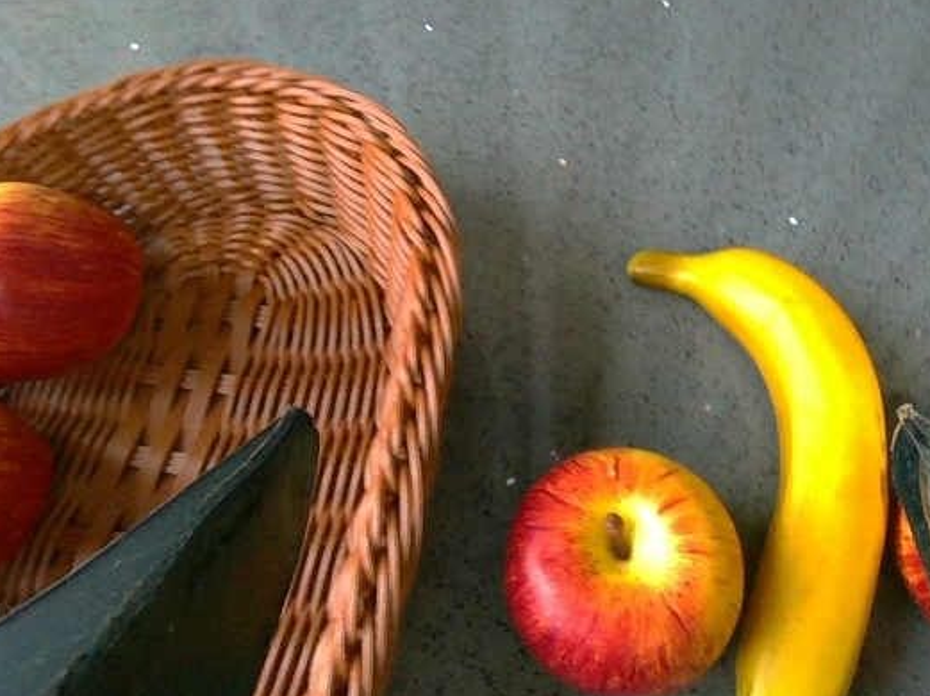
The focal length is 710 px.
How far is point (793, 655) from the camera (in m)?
0.21
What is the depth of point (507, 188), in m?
0.35
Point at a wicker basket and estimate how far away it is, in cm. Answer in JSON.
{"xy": [288, 213], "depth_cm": 33.6}
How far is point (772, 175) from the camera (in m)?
0.35
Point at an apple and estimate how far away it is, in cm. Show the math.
Position in the image: (625, 573)
Endpoints: (506, 573), (743, 573)
Size in pixels = 743 − 506 = 237 px
Physical size ≈ 7.0 cm
Depth = focal length × physical size / size in pixels = 710 × 7.0 / 237 = 21.0 cm
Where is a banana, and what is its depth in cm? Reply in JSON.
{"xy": [814, 586], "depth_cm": 22.2}
